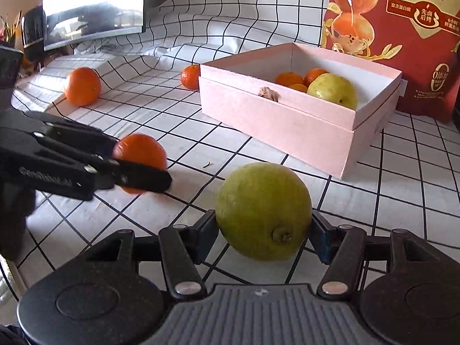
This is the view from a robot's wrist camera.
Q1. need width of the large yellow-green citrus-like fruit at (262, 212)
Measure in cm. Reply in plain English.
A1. The real width of the large yellow-green citrus-like fruit at (262, 212) is roughly 4.9 centimeters.

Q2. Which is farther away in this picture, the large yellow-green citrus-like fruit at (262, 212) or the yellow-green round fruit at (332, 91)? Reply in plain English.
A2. Given the large yellow-green citrus-like fruit at (262, 212) and the yellow-green round fruit at (332, 91), the farther one from the lens is the yellow-green round fruit.

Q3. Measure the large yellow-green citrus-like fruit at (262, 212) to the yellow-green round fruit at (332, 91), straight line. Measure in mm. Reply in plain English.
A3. The Euclidean distance from the large yellow-green citrus-like fruit at (262, 212) to the yellow-green round fruit at (332, 91) measures 199 millimeters.

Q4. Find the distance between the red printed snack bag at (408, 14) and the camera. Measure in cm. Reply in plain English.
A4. In camera coordinates, the red printed snack bag at (408, 14) has a depth of 26.4 centimeters.

